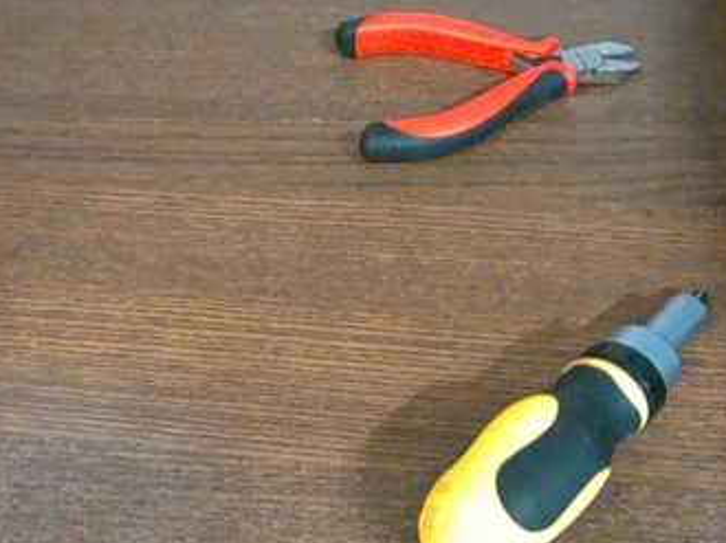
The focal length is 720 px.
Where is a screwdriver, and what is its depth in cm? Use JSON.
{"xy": [555, 438], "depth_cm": 16.8}
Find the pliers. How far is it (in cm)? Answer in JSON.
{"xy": [482, 119], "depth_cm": 24.3}
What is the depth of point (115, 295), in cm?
22.7
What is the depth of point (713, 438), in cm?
19.8
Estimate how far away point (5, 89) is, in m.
0.275
